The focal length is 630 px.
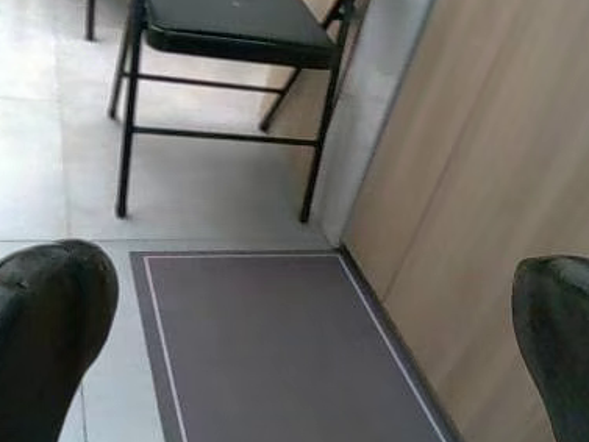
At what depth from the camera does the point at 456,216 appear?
106.8 cm

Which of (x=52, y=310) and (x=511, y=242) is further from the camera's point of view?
(x=511, y=242)

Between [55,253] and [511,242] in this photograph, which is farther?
[511,242]

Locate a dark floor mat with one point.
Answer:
[299, 424]

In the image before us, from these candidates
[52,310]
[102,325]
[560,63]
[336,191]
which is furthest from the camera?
[336,191]

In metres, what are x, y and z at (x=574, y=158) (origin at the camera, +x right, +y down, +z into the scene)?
(0.366, -0.083, 0.857)

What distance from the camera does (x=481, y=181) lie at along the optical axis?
3.326ft

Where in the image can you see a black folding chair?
(235, 19)

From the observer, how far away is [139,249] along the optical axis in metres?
1.265

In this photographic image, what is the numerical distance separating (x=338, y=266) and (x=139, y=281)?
0.428 meters

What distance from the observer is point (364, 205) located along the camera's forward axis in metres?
1.347

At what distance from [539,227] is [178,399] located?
595mm

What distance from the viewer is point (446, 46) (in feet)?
3.607

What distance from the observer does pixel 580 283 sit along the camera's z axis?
3.71 inches

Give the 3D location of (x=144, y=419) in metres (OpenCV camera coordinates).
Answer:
(-0.225, 0.297, 0.939)

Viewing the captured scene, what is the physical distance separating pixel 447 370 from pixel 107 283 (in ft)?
3.468

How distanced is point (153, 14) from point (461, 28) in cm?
55.2

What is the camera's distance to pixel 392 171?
4.090 ft

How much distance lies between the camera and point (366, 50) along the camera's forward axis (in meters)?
1.335
